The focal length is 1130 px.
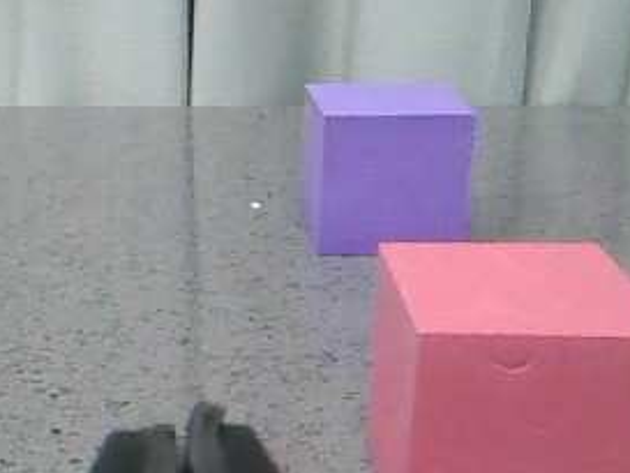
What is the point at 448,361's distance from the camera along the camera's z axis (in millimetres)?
258

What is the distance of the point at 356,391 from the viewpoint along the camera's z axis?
0.356 m

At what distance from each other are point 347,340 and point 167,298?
0.073 meters

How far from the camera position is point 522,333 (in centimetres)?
25.8

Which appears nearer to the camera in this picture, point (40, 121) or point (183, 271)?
point (183, 271)

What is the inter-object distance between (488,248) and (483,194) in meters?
0.254

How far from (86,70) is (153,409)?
1.356 feet

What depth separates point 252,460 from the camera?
110 mm

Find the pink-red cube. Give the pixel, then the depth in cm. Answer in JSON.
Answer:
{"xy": [520, 398], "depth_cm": 26.3}

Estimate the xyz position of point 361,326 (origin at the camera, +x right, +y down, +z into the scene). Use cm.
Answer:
(1.6, 3.2, 40.2)

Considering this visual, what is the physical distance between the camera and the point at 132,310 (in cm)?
40.6

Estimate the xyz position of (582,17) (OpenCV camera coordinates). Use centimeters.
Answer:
(16.2, -13.5, 72.4)

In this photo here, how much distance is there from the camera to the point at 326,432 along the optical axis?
1.085 feet

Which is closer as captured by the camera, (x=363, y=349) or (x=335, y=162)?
(x=363, y=349)

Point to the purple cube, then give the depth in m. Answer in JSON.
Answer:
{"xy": [384, 162], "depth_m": 0.458}

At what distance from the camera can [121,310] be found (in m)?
0.406

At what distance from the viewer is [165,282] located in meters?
0.434

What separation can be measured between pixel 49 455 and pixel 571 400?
0.461 ft

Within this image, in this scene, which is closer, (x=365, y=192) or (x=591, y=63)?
(x=365, y=192)
